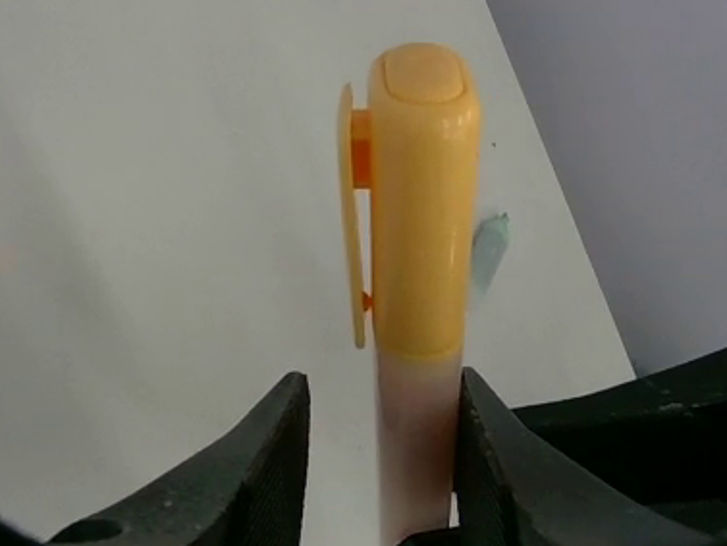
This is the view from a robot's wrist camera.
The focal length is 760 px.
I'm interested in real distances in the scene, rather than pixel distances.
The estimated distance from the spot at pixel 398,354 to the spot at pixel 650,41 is 64 centimeters.
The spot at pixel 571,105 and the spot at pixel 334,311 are 41 centimeters apart.
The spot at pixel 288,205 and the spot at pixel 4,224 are 16 centimeters apart.
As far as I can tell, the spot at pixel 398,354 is 12 centimeters from the camera.
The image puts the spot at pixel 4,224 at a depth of 30 centimeters.
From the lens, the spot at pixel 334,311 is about 42 centimeters away.
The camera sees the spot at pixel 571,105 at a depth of 72 centimeters.
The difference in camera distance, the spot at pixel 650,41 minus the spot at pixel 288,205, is 25 centimeters.
